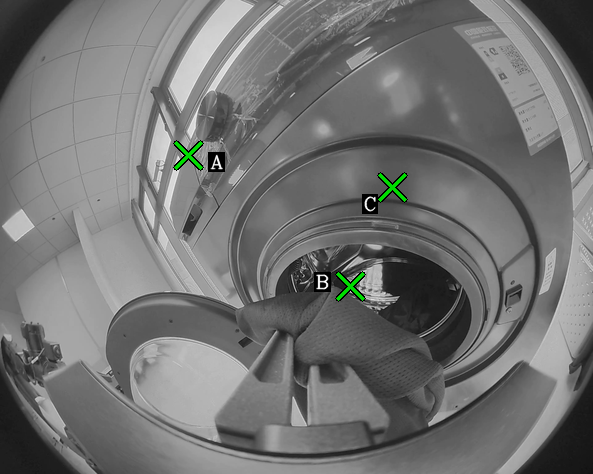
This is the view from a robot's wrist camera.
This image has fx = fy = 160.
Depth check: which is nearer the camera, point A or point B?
point A
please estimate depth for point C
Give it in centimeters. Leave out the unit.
11.1
